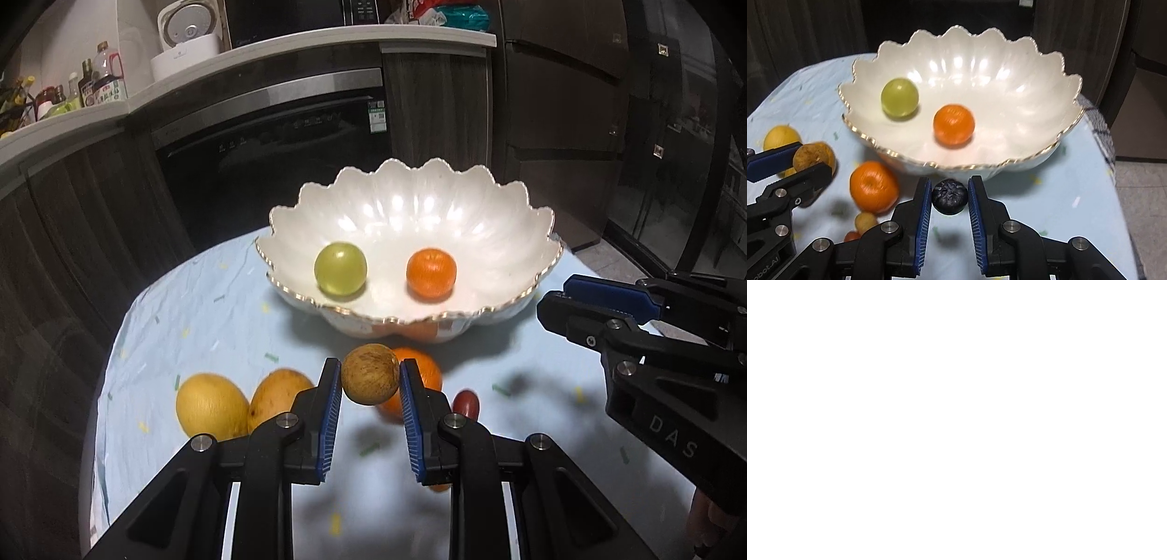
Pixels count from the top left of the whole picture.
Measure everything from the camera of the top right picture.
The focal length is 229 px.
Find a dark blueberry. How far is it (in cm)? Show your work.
Pixel: (949, 197)
Endpoints: (944, 214), (955, 179)
Size in pixels = sqrt((955 - 944)**2 + (214 - 179)**2) = 37 px
True size ~ 2.0 cm
Depth = focal length * true size / size in pixels = 229 * 2.0 / 37 = 12.4 cm
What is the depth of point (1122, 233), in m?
0.151
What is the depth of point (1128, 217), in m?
0.599
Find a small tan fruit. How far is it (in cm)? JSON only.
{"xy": [866, 220], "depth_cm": 17.3}
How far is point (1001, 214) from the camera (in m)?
0.088
